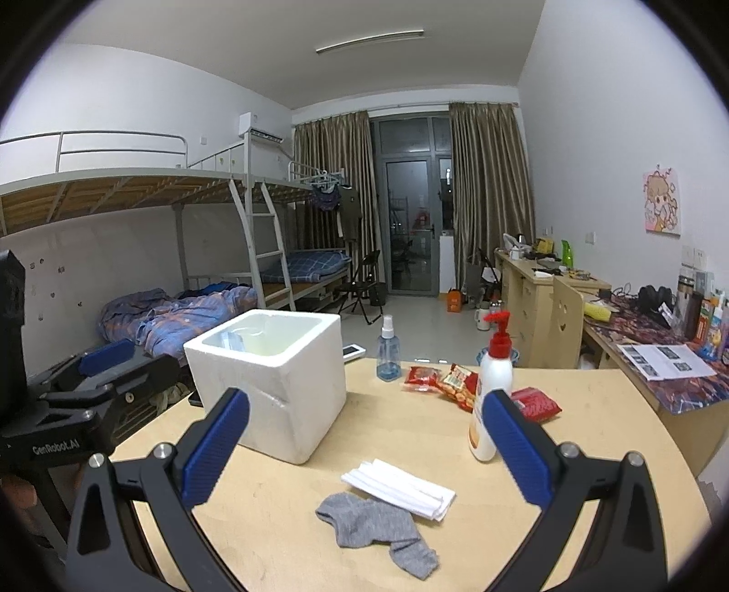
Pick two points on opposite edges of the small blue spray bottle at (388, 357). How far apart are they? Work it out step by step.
Actual span ≈ 13.2 cm
Opposite edges: (388, 314), (388, 381)
Span in the image = 381 − 314 = 67 px
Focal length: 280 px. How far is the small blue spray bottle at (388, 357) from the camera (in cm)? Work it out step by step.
Depth = focal length × actual span ÷ span in the image = 280 × 13.2 ÷ 67 = 55.2 cm
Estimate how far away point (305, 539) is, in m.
0.21
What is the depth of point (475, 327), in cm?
269.7
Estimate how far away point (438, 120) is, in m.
3.13
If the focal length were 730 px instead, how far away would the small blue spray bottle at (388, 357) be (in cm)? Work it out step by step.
Depth = focal length × actual span ÷ span in the image = 730 × 13.2 ÷ 67 = 143.8 cm
